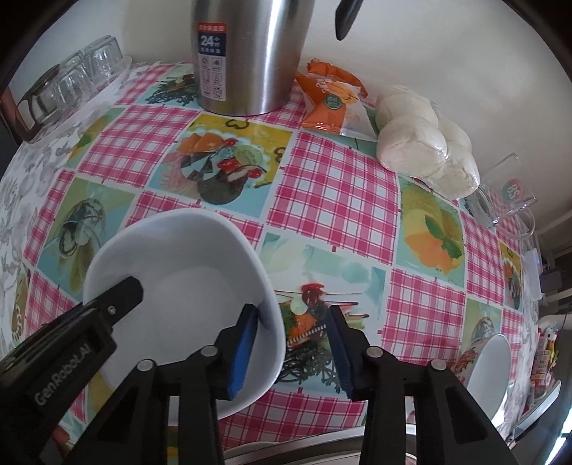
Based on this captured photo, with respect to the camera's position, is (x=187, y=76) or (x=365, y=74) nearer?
(x=187, y=76)

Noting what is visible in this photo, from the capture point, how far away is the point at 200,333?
0.484 feet

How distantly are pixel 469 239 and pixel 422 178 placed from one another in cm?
11.3

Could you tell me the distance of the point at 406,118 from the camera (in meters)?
0.17

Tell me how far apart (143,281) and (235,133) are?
17.2cm

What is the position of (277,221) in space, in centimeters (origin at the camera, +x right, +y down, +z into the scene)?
(-1.0, -2.6, 18.5)

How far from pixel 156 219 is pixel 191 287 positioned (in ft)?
0.23

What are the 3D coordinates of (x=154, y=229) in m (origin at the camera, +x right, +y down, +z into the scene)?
(-0.076, -0.013, 0.106)

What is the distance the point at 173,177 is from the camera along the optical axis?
0.586 ft

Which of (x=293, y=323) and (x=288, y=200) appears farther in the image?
(x=288, y=200)

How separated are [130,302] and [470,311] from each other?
0.34m

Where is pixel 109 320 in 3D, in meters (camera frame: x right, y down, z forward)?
(-0.103, 0.039, 0.090)

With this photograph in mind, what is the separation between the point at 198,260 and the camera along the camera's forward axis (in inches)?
5.84

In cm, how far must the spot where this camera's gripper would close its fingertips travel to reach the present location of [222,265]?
5.7

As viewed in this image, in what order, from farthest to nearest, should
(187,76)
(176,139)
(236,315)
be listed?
(187,76) → (176,139) → (236,315)

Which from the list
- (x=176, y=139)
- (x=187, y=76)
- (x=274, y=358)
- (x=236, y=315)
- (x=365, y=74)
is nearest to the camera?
(x=274, y=358)

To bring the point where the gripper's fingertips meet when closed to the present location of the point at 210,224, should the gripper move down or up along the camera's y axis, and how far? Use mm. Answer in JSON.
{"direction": "up", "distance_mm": 52}

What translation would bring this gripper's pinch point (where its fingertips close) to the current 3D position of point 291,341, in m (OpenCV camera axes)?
(0.001, 0.032, 0.030)

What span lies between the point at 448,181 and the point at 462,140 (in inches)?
2.55

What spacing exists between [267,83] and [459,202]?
30.7 centimetres

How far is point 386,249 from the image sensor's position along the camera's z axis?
0.646 feet

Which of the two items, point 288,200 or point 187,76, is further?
point 187,76

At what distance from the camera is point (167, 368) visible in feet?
0.22

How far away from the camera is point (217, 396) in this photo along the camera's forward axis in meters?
0.06

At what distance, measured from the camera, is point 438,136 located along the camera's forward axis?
17.1 centimetres

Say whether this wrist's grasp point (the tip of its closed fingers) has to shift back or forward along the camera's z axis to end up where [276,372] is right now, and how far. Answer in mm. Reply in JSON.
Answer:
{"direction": "back", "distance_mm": 36}

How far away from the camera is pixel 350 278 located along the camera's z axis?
0.598 feet
